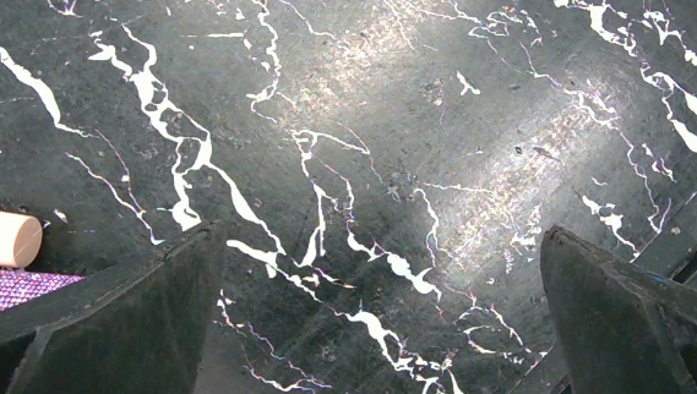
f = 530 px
1. So how far away from us is point <680, 206> in this picture? I need it in centimetres. Number only.
27.6
2. How far from the camera would you say point <524, 174> is? I need it in centimetres. Number only.
27.6
3. Estimate depth: point <575, 196>. I need it in centimetres. Number only.
27.6
4. What's the z-distance of point <197, 218> from the camera? I need it in centimetres. Number only.
27.9
